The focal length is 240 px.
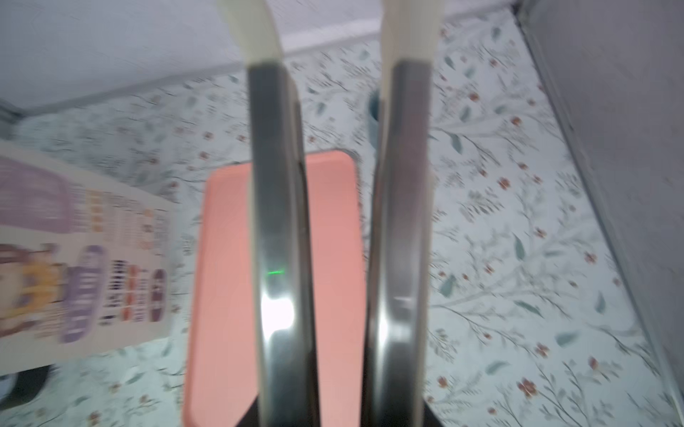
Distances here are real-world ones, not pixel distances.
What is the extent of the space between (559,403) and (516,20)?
1.852 feet

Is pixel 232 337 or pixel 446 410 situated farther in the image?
pixel 232 337

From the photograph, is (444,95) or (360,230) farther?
(444,95)

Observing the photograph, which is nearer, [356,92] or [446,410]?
[446,410]

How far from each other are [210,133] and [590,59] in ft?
2.155

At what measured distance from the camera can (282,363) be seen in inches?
1.72

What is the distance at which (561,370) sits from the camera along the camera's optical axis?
0.947ft

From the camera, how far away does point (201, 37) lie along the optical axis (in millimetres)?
492

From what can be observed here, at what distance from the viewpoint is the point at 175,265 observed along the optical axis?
1.315 feet

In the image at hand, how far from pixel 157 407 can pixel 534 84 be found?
75.0 cm

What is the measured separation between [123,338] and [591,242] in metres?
0.623

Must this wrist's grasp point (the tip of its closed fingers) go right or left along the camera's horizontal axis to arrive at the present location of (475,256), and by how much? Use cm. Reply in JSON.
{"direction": "right", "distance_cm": 19.3}

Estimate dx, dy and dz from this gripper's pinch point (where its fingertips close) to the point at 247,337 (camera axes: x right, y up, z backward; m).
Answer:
(-0.133, -0.127, -0.254)

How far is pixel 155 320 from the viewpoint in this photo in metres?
0.351

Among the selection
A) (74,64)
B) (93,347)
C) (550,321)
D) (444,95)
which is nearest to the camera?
(93,347)

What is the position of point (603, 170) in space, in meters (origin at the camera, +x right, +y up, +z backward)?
(0.414, 0.054, -0.374)

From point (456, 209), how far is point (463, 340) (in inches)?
6.63

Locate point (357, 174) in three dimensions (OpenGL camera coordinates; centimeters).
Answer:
(2.9, 5.1, -39.6)

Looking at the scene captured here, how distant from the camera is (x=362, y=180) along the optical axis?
1.290 feet

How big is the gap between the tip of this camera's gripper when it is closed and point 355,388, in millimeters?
276

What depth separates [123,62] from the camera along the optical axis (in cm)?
51.9

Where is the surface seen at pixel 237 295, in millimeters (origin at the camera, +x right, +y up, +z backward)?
(-157, -126, -367)

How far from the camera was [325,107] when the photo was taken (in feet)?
1.457

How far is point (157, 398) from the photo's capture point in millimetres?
348

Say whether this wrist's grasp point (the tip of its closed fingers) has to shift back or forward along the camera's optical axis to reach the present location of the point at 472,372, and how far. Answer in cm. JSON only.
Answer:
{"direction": "forward", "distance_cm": 20.7}

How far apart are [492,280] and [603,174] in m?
0.257

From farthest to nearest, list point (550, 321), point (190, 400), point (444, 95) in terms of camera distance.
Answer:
point (444, 95) → point (190, 400) → point (550, 321)
